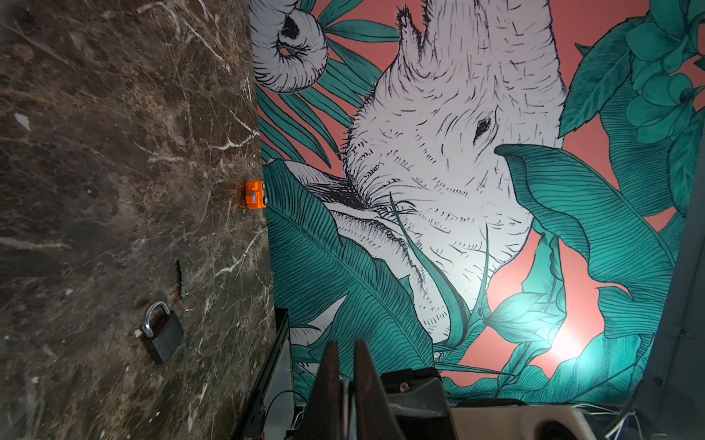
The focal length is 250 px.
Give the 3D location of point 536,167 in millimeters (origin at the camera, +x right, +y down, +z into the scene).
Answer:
(431, -94, 555)

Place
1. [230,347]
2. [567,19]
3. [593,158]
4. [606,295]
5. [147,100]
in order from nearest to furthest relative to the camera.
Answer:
[147,100], [230,347], [567,19], [593,158], [606,295]

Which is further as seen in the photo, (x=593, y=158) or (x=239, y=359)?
(x=593, y=158)

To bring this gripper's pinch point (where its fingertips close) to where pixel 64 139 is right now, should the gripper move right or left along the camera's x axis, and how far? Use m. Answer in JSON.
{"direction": "left", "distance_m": 0.177}

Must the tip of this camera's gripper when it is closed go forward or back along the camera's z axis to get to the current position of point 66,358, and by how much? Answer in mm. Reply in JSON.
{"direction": "forward", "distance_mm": 60}

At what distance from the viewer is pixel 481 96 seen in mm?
536

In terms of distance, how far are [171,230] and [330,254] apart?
401mm

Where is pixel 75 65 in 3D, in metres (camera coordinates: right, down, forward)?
(-0.178, -0.091, 0.163)

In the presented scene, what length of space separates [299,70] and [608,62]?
0.652 metres

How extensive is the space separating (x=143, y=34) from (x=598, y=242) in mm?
877

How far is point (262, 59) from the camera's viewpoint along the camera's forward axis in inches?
21.27

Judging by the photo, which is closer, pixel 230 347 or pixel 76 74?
pixel 76 74

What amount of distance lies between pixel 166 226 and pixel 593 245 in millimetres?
832

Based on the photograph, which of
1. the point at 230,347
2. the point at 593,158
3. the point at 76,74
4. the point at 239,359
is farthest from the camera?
the point at 593,158

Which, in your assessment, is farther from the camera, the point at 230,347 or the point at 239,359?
the point at 239,359

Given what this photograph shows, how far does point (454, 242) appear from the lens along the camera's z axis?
594 millimetres

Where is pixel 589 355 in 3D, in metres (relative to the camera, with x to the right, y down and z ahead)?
(0.631, 0.345, 0.635)

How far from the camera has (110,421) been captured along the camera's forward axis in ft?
0.596

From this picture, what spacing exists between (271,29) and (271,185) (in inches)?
12.36

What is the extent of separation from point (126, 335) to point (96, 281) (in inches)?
2.02

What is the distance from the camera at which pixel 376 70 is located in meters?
0.536

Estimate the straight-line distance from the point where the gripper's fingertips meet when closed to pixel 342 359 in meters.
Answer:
0.661

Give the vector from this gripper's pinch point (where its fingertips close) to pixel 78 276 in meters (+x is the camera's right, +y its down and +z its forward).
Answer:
(-0.175, -0.011, 0.069)

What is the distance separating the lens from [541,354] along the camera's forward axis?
0.642m

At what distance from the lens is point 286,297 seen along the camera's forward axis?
0.642m

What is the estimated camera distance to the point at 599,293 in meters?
0.600

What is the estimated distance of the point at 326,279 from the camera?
0.627 meters
